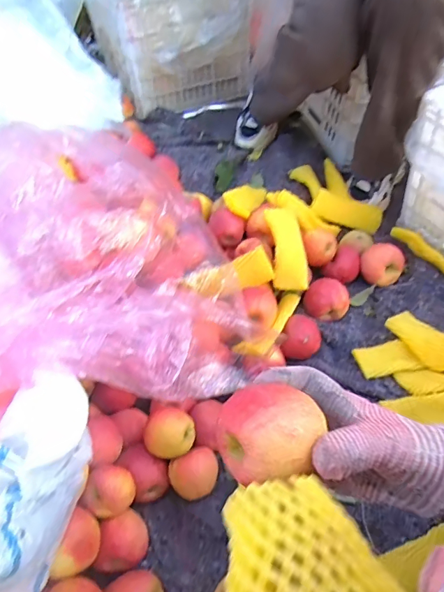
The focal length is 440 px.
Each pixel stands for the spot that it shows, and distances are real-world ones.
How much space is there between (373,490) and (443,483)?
51mm

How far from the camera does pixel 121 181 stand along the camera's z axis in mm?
590

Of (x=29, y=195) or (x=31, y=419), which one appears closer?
(x=31, y=419)

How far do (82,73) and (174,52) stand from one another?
0.763 feet

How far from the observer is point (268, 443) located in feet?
0.896

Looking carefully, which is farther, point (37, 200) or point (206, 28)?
point (206, 28)

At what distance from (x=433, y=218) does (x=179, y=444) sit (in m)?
0.691

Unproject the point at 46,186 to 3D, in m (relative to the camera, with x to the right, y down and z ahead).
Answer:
(-0.215, -0.134, 0.539)

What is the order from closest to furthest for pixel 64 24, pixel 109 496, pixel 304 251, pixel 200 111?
pixel 109 496, pixel 304 251, pixel 64 24, pixel 200 111

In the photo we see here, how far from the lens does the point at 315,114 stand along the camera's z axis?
125.1 centimetres

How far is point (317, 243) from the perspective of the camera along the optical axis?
0.829 m

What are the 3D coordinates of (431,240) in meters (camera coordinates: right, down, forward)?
(0.458, -0.122, 0.967)

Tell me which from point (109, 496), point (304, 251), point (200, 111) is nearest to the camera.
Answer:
point (109, 496)

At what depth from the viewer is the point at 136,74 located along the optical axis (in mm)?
1135

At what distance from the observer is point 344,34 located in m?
0.767

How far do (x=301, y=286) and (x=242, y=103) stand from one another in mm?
789

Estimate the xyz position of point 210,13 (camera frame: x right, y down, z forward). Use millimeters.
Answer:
(-30, -727, 1135)

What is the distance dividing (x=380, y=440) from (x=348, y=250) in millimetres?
631

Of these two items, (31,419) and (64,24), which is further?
(64,24)

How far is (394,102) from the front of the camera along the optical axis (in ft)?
2.679

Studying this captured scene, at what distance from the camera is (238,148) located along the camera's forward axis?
119.5 cm

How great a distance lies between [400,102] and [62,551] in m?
0.894

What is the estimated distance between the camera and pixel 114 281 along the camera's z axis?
1.741 ft
